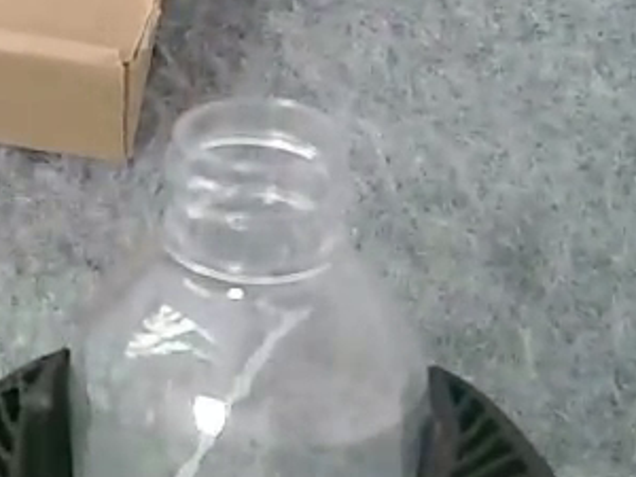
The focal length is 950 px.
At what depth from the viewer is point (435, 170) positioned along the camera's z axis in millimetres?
252

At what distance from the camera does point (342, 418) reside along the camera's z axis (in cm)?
12.2

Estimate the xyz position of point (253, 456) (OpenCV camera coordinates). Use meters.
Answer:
(-0.008, 0.028, 0.121)

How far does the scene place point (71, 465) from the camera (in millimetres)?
127

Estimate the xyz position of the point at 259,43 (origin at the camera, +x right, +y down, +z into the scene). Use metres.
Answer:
(-0.016, -0.052, 0.257)

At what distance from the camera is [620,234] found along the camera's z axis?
253 millimetres

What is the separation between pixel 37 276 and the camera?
0.23m

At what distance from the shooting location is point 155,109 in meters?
0.25

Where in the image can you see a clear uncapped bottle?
(255, 285)

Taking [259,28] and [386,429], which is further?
[259,28]

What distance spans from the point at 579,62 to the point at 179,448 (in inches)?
7.37

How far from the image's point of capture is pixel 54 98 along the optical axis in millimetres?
204

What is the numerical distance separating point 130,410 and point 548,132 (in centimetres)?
17.0

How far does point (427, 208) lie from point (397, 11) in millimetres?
58

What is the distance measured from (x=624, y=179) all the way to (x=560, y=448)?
0.07m

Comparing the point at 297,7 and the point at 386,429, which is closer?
the point at 386,429

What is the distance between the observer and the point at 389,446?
124 mm
